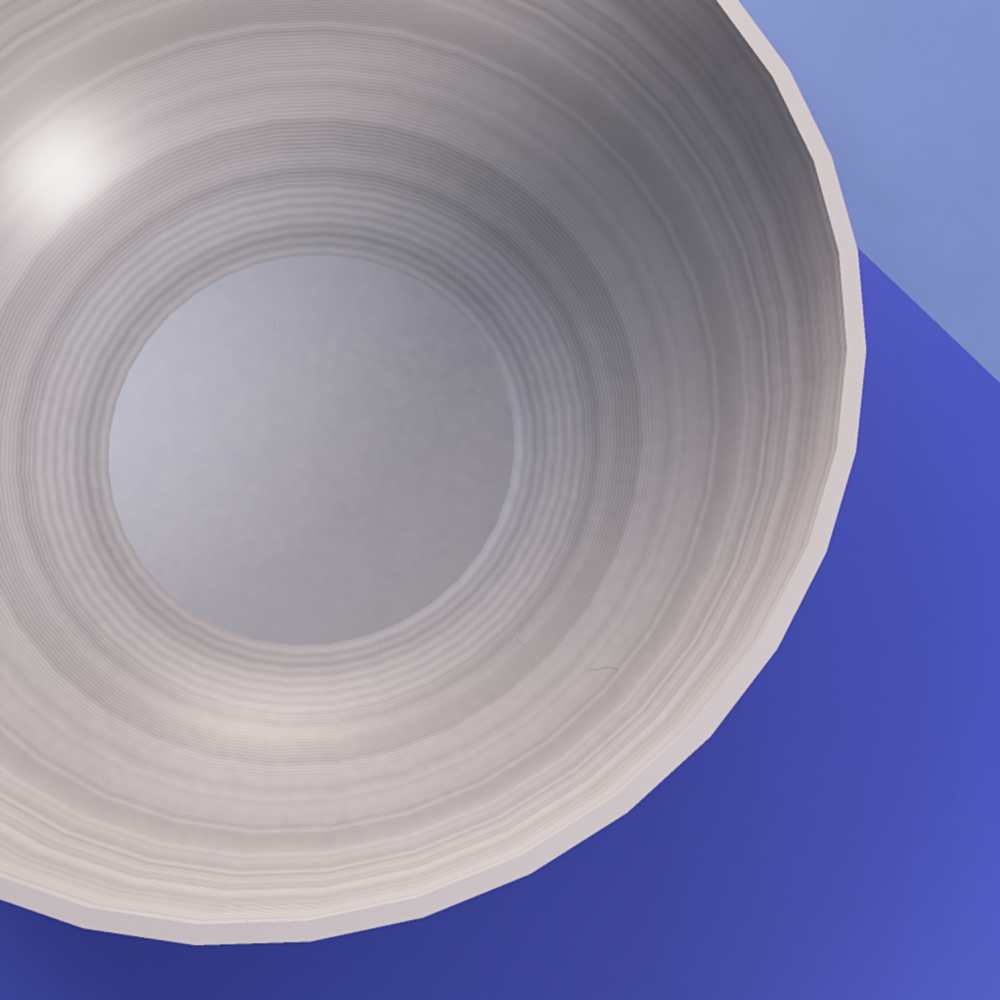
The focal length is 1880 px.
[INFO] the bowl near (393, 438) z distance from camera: 36.7 cm
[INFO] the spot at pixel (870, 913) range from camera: 34.4 cm
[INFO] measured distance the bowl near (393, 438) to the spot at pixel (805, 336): 8.9 cm
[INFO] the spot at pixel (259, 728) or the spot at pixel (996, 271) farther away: the spot at pixel (996, 271)
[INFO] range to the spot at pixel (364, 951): 34.6 cm
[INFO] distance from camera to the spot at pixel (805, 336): 31.7 cm
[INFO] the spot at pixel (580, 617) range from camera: 34.5 cm
